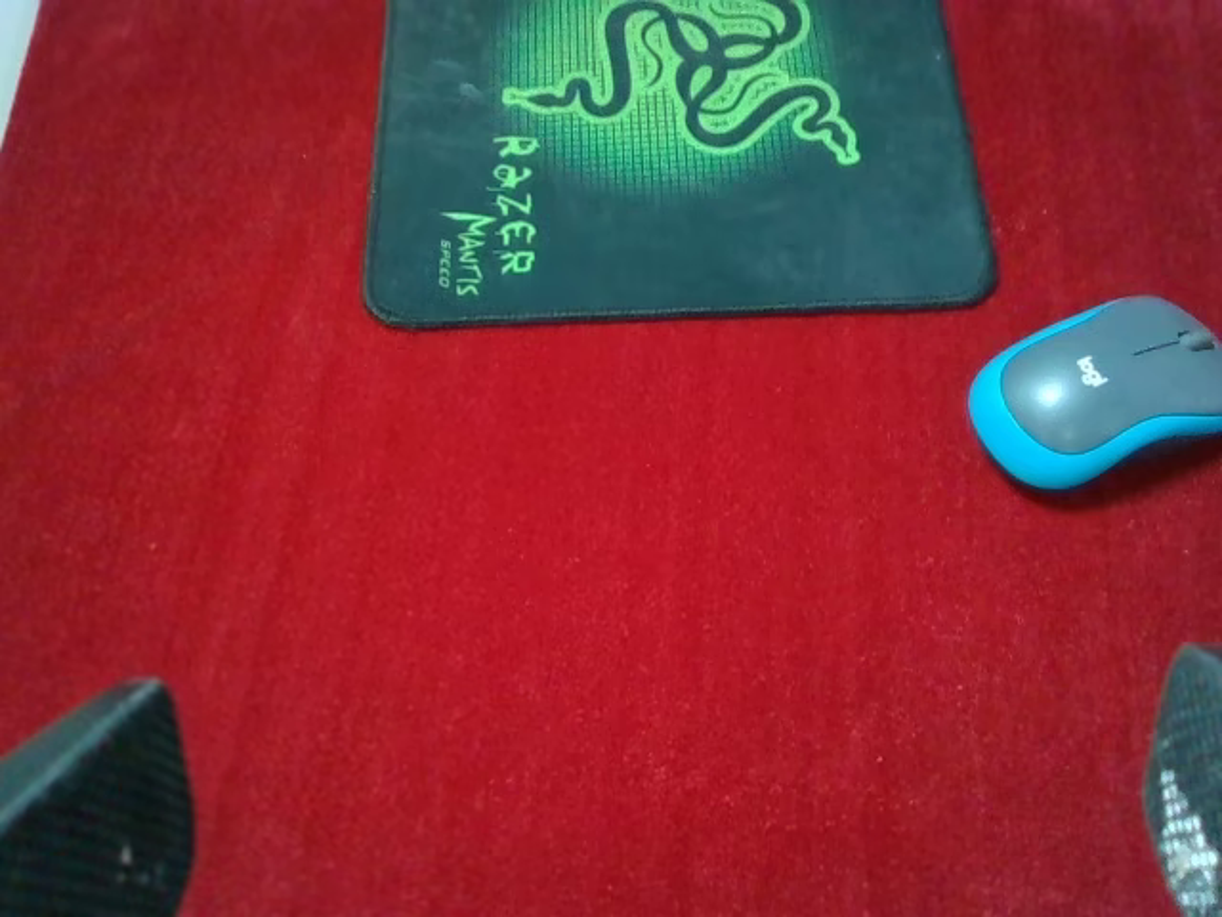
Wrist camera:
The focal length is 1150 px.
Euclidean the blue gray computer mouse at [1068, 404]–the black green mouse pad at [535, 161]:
23 cm
